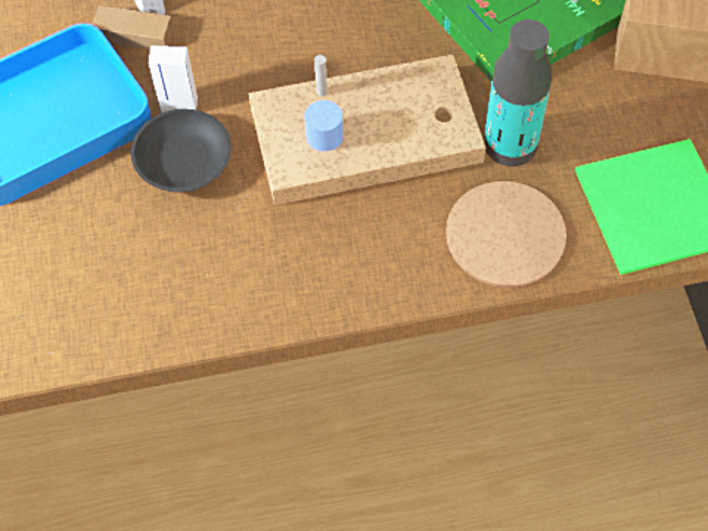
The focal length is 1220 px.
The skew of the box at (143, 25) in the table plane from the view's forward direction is 78°.
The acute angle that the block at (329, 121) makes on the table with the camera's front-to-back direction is 78°.
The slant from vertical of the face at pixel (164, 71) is 1°.
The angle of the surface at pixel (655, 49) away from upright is 0°.
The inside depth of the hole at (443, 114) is 0.01 meters.
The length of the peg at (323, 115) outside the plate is 0.03 meters.
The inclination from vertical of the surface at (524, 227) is 90°.
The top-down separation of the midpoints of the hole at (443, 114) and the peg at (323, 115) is 0.10 meters.
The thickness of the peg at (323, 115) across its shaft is 0.03 meters.
